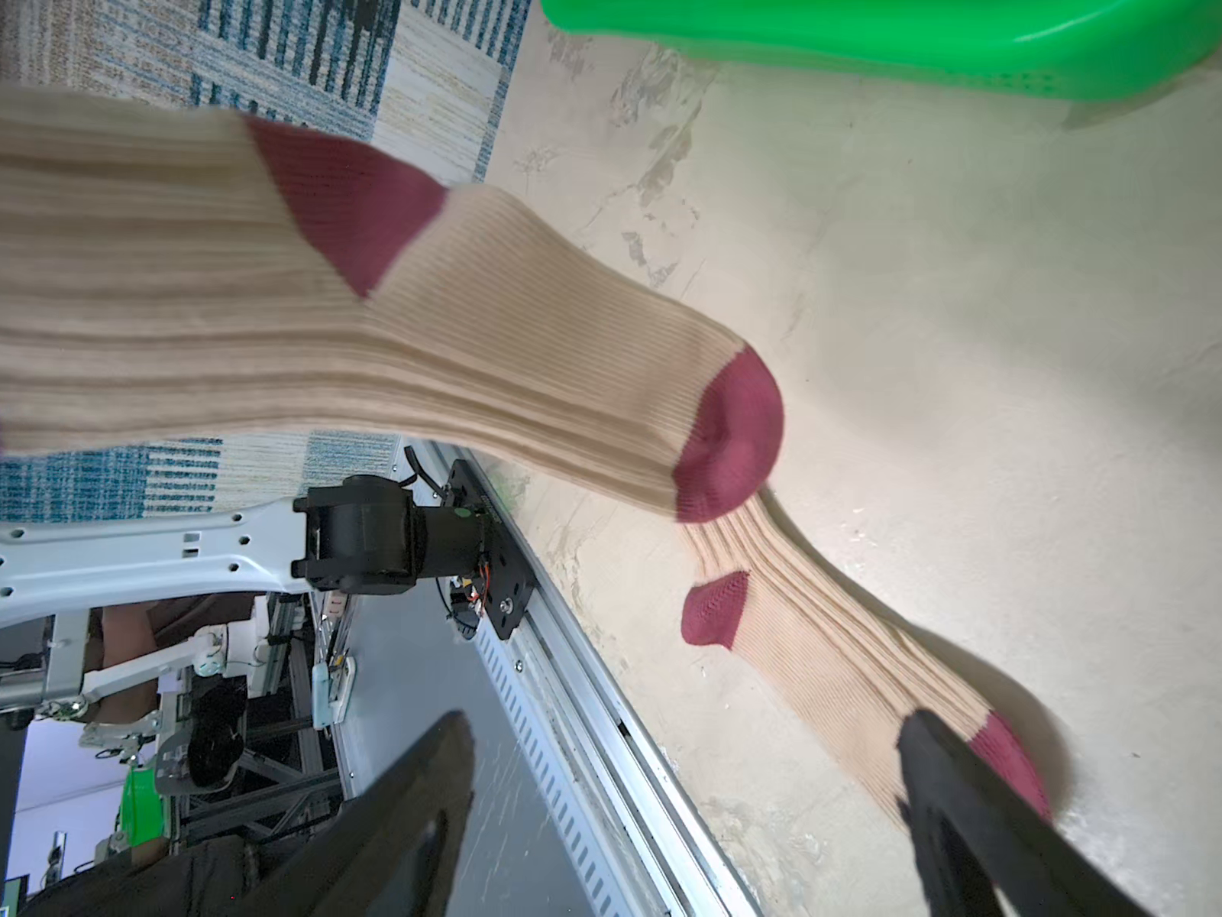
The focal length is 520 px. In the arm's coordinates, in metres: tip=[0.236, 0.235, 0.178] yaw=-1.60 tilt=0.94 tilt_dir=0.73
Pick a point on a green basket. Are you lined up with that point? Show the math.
Green basket: at (1063, 49)
Where the gripper would land if lowered vertically: (964, 639)
Gap right in the image: about 0.061 m
Gap up in the image: about 0.151 m
Image right, in the arm's axes = (cos(yaw), sin(yaw)) = (cos(-1.60), sin(-1.60)) = (-0.029, -1.000)
Image up, in the arm's axes = (-sin(yaw), cos(yaw)) = (1.000, -0.029)
Move = gap right * image right + gap up * image up = 0.061 * (-0.029, -1.000) + 0.151 * (1.000, -0.029) = (0.149, -0.065) m
Target = tip + move = (0.236, 0.235) + (0.149, -0.065) = (0.385, 0.170) m
Length of the move = sqrt(0.149^2 + (-0.065)^2) = 0.163 m
Lined up (within 0.02 m)? 0.163 >= 0.02, so no
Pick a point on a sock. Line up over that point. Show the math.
Sock: at (849, 670)
Where the gripper would land if lowered vertically: (964, 639)
Gap right in the image: about -0.051 m
Gap up in the image: about -0.020 m
Image right, in the arm's axes = (cos(yaw), sin(yaw)) = (cos(-1.60), sin(-1.60)) = (-0.029, -1.000)
Image up, in the arm's axes = (-sin(yaw), cos(yaw)) = (1.000, -0.029)
Move = gap right * image right + gap up * image up = -0.051 * (-0.029, -1.000) + (-0.020) * (1.000, -0.029) = (-0.019, 0.052) m
Target = tip + move = (0.236, 0.235) + (-0.019, 0.052) = (0.217, 0.287) m
Length of the move = sqrt((-0.019)^2 + 0.052^2) = 0.055 m
Lined up before moving (within 0.02 m)? 0.055 >= 0.02, so no
